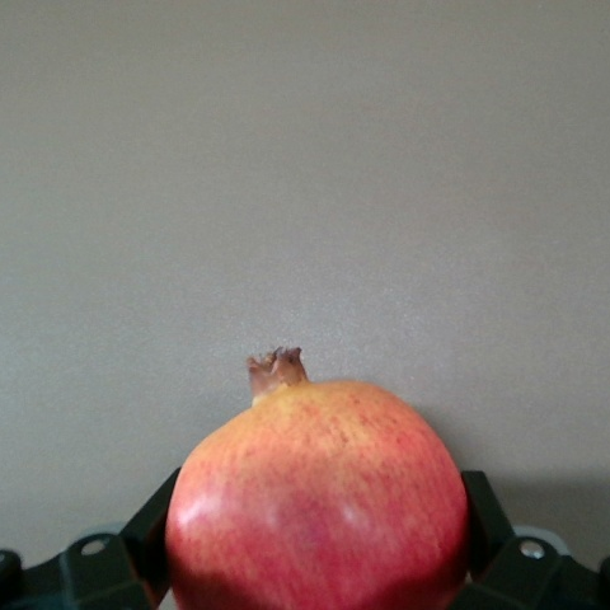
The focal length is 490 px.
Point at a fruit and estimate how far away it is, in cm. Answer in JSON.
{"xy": [322, 501], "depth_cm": 10.8}
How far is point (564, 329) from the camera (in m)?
0.177
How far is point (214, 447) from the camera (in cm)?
12.4
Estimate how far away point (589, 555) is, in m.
0.159
